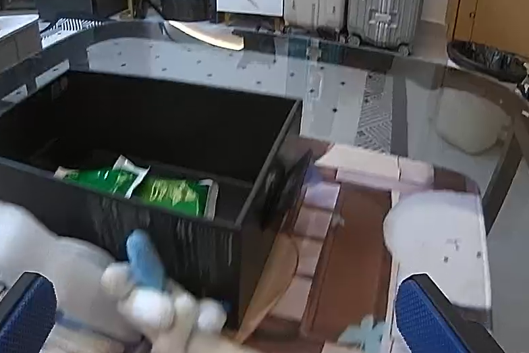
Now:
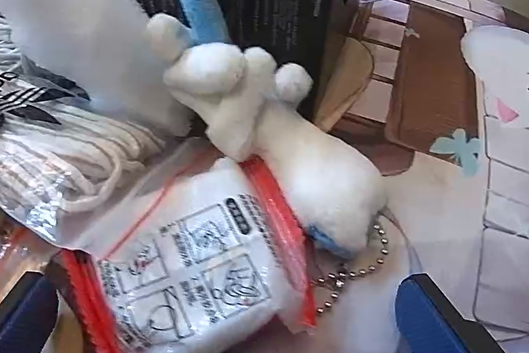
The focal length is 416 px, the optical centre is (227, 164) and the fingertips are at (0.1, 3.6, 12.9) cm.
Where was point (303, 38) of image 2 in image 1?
[221, 278]
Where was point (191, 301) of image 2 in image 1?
out of view
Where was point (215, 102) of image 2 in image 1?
[155, 333]
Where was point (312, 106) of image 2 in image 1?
[237, 317]
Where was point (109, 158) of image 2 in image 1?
out of view
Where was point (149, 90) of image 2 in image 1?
[108, 316]
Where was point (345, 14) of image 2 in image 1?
[266, 235]
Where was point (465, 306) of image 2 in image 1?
out of view
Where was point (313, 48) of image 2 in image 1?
[230, 284]
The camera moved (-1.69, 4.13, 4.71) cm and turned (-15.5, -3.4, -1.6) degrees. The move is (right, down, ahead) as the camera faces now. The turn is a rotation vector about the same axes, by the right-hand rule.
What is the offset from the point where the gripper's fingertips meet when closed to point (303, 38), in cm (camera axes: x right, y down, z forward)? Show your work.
In image 1: (221, 278)
Lens distortion: too large to triangulate
Depth ≈ 13.0 cm
Right of the camera ≈ 2.5 cm
Down from the camera ≈ -4.1 cm
Offset = (right, down, depth) - fingertips = (2.5, -4.1, 13.0) - (0.1, 3.6, 12.9) = (2.4, -7.7, 0.1) cm
Is that point where the fingertips would close? no
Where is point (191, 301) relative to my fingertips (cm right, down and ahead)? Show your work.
In image 1: out of view, so can't triangulate
Depth ≈ 9.3 cm
Right of the camera ≈ -0.9 cm
Down from the camera ≈ 3.2 cm
Offset = (right, down, depth) - fingertips = (-0.9, 3.2, 9.3) - (0.1, 3.6, 12.9) = (-1.0, -0.4, -3.6) cm
Is that point where the fingertips would close? maybe
